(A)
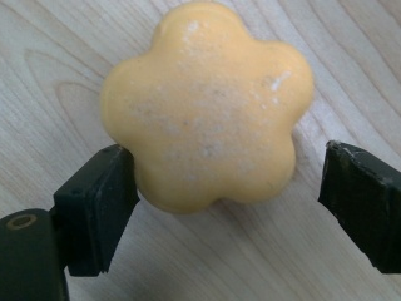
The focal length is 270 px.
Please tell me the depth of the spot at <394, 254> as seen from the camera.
6.3 centimeters

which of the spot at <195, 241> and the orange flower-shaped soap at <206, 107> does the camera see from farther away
the spot at <195, 241>

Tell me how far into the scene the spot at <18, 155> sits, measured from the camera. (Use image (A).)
11.1 centimeters

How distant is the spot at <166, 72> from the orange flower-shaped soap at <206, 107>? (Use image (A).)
1.3 centimeters

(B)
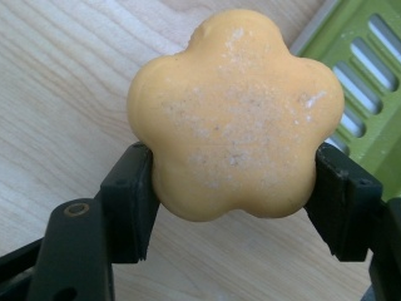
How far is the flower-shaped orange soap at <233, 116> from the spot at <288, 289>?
14.8 centimeters

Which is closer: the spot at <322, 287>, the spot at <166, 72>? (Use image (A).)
the spot at <166, 72>

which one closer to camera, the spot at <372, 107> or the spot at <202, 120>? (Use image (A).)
the spot at <202, 120>

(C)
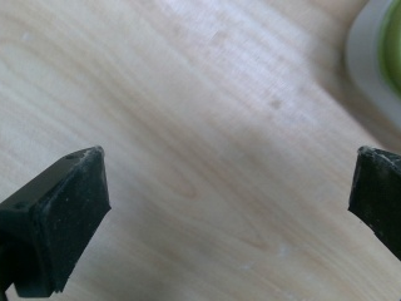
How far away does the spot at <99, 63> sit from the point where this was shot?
11.7 centimeters

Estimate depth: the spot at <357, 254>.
15.2 centimeters

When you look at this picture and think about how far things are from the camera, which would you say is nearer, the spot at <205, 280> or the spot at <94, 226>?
the spot at <94, 226>

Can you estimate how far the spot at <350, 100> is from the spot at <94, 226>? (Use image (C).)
12.5 centimeters

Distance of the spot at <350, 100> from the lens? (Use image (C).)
13.1 centimeters

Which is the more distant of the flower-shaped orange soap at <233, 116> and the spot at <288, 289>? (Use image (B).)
the spot at <288, 289>

